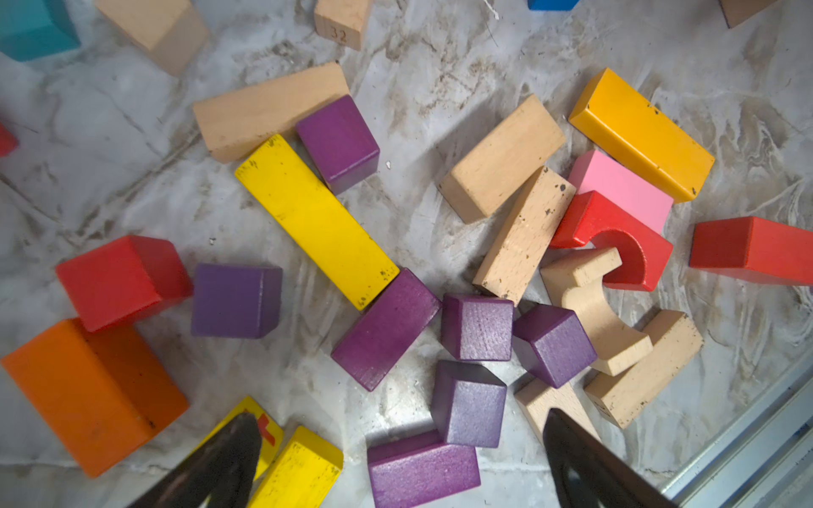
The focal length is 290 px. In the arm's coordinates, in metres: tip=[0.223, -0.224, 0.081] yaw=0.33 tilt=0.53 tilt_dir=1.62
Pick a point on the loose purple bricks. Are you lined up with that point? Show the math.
Loose purple bricks: pixel (477, 327)
Where the gripper would land: (386, 370)
Gap right in the image ≈ 0.043 m
Gap up in the image ≈ 0.021 m
Image right, in the arm's axes = (cos(yaw), sin(yaw)) = (cos(0.33), sin(0.33)) = (0.946, 0.324)
Image up, in the arm's axes = (-sin(yaw), cos(yaw)) = (-0.324, 0.946)
Move = gap right × image right + gap up × image up = 0.043 × (0.946, 0.324) + 0.021 × (-0.324, 0.946) = (0.034, 0.034) m
New position = tip + move = (0.223, -0.224) + (0.034, 0.034) = (0.257, -0.190) m
Length of the move = √(0.034² + 0.034²) = 0.048 m
Lined up (within 0.02 m)? 0.048 ≥ 0.02, so no
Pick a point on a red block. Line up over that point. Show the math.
Red block: pixel (119, 281)
Where the gripper would land: (386, 370)
Gap right in the image ≈ -0.112 m
Gap up in the image ≈ 0.044 m
Image right, in the arm's axes = (cos(yaw), sin(yaw)) = (cos(0.33), sin(0.33)) = (0.946, 0.324)
Image up, in the arm's axes = (-sin(yaw), cos(yaw)) = (-0.324, 0.946)
Move = gap right × image right + gap up × image up = -0.112 × (0.946, 0.324) + 0.044 × (-0.324, 0.946) = (-0.120, 0.005) m
New position = tip + move = (0.223, -0.224) + (-0.120, 0.005) = (0.103, -0.219) m
Length of the move = √((-0.120)² + 0.005²) = 0.120 m
Lined up already (within 0.02 m)? 0.120 ≥ 0.02, so no
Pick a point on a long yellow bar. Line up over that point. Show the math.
Long yellow bar: pixel (315, 219)
Where the gripper would land: (386, 370)
Gap right in the image ≈ -0.036 m
Gap up in the image ≈ 0.071 m
Image right, in the arm's axes = (cos(yaw), sin(yaw)) = (cos(0.33), sin(0.33)) = (0.946, 0.324)
Image up, in the arm's axes = (-sin(yaw), cos(yaw)) = (-0.324, 0.946)
Move = gap right × image right + gap up × image up = -0.036 × (0.946, 0.324) + 0.071 × (-0.324, 0.946) = (-0.057, 0.056) m
New position = tip + move = (0.223, -0.224) + (-0.057, 0.056) = (0.166, -0.168) m
Length of the move = √((-0.057)² + 0.056²) = 0.080 m
Lined up already (within 0.02 m)? 0.080 ≥ 0.02, so no
